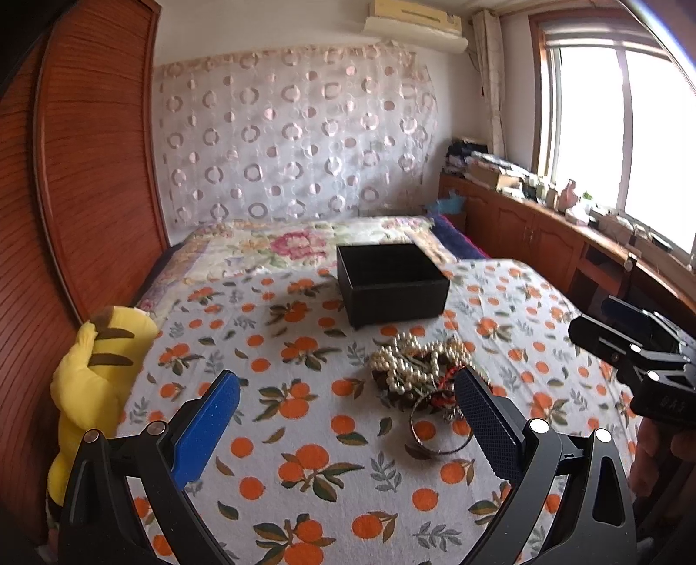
Prompt: I want to know how far the surface at x=503, y=263 is from the camera. Round it. Write numbers in words.
Response: Fifty centimetres.

Prompt: Are the camera and the surface at x=317, y=506 separated by more than 10 centimetres?
Response: Yep.

Prompt: Find which of the surface at x=354, y=141 and the surface at x=408, y=380 lies farther from the camera.
Response: The surface at x=354, y=141.

Prompt: what is distance of the surface at x=229, y=329 to the camera
Round it. Write numbers in words.
Response: Thirty-two centimetres.

Prompt: how about the surface at x=461, y=111, is it farther than 400 centimetres from the camera
Response: Nope.

Prompt: Given 10 centimetres, is the surface at x=272, y=367 nearer the camera than that?
Response: Nope.

